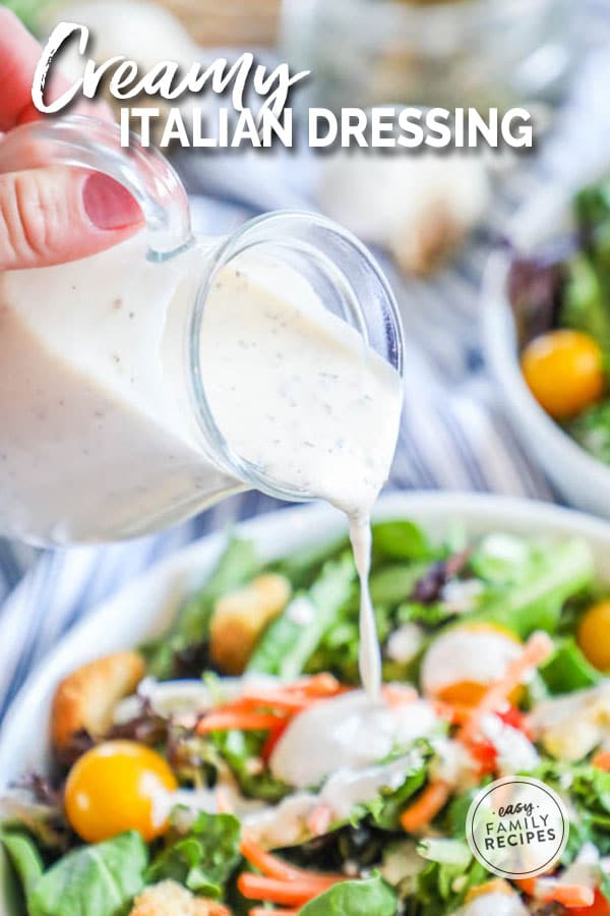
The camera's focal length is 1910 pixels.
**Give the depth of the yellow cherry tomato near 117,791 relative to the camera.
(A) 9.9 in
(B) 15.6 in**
B

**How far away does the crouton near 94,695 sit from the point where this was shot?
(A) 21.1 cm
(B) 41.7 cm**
B

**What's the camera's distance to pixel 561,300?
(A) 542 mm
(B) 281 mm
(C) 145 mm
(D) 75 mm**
A

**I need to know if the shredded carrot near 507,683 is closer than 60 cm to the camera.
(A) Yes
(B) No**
A

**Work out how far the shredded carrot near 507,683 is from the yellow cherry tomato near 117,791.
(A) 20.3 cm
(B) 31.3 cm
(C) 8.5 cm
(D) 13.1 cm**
C

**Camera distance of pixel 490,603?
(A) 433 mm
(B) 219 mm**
A

